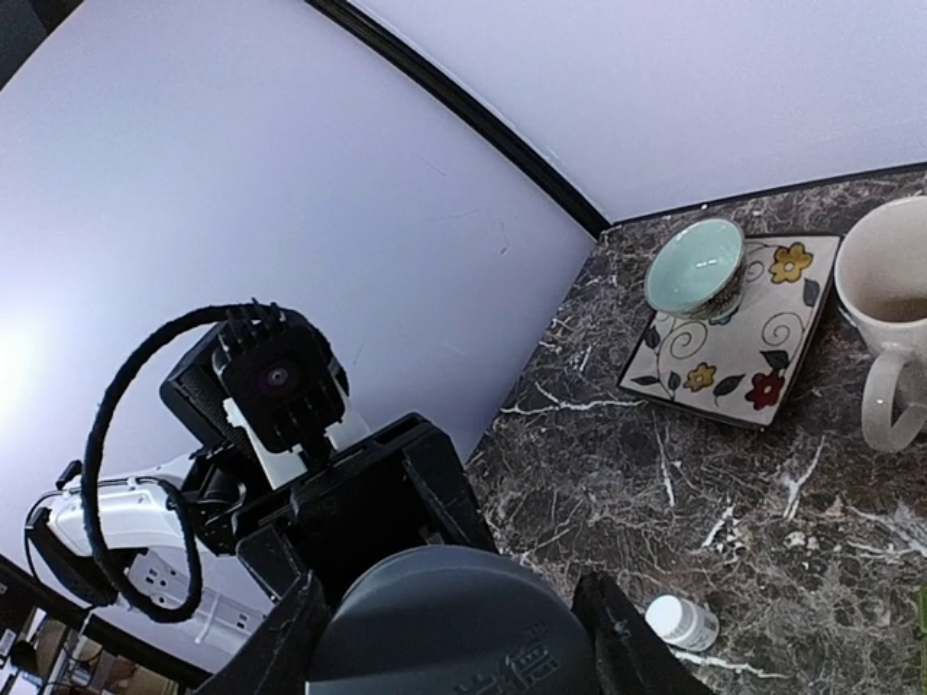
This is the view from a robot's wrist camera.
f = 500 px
### To pass between the mug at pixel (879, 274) and the bottle at pixel (681, 621) without going around either, which side of the bottle at pixel (681, 621) should the fingers skim past, right or left?
right

### If this picture were rotated 90 degrees clockwise, which of the mug or the bottle at pixel (681, 621) would be further left?
the bottle

### To start with the leftmost of the two items in the image, which should the arm pick up, the mug or the bottle at pixel (681, 621)?
the bottle

### Which of the mug or the bottle at pixel (681, 621) sits with a smaller gap to the image's lower border?
the bottle

